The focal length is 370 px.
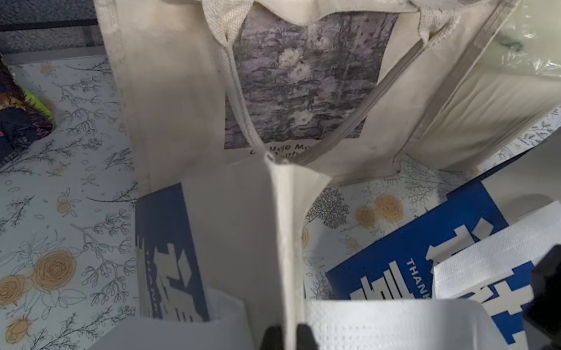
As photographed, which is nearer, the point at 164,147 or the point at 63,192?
the point at 164,147

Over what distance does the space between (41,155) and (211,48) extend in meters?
0.284

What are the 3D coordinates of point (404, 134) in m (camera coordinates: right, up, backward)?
(0.164, 0.052, -0.488)

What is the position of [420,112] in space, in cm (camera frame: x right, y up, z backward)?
(17.2, 7.4, -45.3)

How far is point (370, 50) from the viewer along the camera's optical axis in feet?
1.197

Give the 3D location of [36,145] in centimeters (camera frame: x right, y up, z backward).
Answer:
(-29.7, 3.6, -45.6)

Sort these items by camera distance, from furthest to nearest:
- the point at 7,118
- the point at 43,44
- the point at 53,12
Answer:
the point at 43,44, the point at 53,12, the point at 7,118

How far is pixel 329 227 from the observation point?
0.488 meters

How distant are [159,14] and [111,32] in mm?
37

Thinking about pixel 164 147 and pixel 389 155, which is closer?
pixel 164 147

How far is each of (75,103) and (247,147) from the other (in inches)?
9.96

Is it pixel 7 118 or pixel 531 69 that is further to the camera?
pixel 7 118

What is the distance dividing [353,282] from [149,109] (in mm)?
254

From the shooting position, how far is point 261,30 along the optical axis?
31.1cm

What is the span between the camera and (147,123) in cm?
33.9

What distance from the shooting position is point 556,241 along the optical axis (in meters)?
0.263

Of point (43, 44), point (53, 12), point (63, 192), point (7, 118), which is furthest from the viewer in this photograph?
point (43, 44)

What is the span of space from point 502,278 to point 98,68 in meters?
0.538

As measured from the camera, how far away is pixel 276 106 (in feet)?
1.261

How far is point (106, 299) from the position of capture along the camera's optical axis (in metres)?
0.398

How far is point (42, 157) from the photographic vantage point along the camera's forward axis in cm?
45.0

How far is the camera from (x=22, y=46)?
529mm

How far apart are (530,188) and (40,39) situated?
0.625 metres
